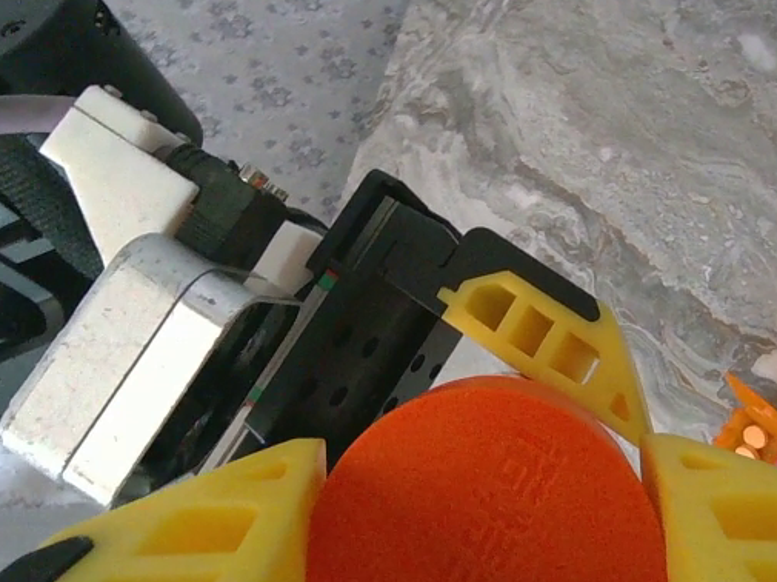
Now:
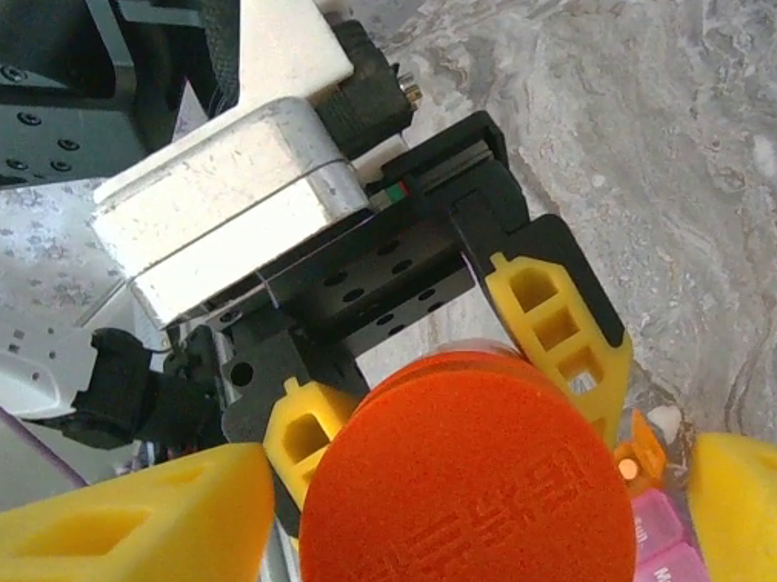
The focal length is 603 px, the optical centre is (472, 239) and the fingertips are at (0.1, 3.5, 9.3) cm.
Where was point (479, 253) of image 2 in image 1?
[425, 297]
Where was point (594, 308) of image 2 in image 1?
[557, 294]
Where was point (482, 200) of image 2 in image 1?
[405, 249]
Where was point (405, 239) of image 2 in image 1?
[356, 320]
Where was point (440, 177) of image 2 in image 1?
[365, 246]
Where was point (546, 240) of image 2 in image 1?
[482, 254]
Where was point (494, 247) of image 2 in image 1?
[436, 285]
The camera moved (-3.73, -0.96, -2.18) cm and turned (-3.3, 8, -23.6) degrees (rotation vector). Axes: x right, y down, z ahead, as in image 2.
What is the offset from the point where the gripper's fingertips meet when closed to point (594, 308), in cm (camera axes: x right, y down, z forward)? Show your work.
In image 1: (557, 294)
Lens distortion: small
Without the rotation = (557, 294) rotated by (3.3, -8, 23.6) degrees = (453, 272)
Shift in x = 453 − 594 = -141 px
Pixels from centre = 453 − 472 = -19 px
Depth = (focal length × move right − pixels from centre × move ahead) ÷ shift = (603 × (-3.73) − (-19) × (-2.18)) ÷ (-141) = (-2249.19 − 41.42) ÷ (-141) = -2290.61 ÷ (-141) = 16.2 cm
Right of the camera = (x − centre x) × depth ÷ focal length = (594 − 472) × 16.2 ÷ 603 = 3.3 cm
Down from the camera = (y − centre y) × depth ÷ focal length = (308 − 239) × 16.2 ÷ 603 = 1.9 cm
From the fingertips = (right, down, depth) − fingertips = (3.3, 1.9, 16.2) − (0.1, 3.5, 9.3) = (3.2, -1.6, 6.9) cm
Between the fingers? no
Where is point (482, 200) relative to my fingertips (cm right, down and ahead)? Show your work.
In image 1: (405, 249)
Lens distortion: small
Without the rotation = (405, 249) rotated by (3.3, -8, 23.6) degrees = (329, 169)
Shift in x = 329 − 482 = -153 px
Pixels from centre = 329 − 472 = -143 px
Depth = (focal length × move right − pixels from centre × move ahead) ÷ shift = (603 × (-3.73) − (-143) × (-2.18)) ÷ (-153) = (-2249.19 − 311.74) ÷ (-153) = -2560.93 ÷ (-153) = 16.7 cm
Right of the camera = (x − centre x) × depth ÷ focal length = (482 − 472) × 16.7 ÷ 603 = 0.3 cm
Down from the camera = (y − centre y) × depth ÷ focal length = (200 − 239) × 16.7 ÷ 603 = -1.1 cm
From the fingertips = (right, down, depth) − fingertips = (0.3, -1.1, 16.7) − (0.1, 3.5, 9.3) = (0.2, -4.6, 7.4) cm
Between the fingers? no
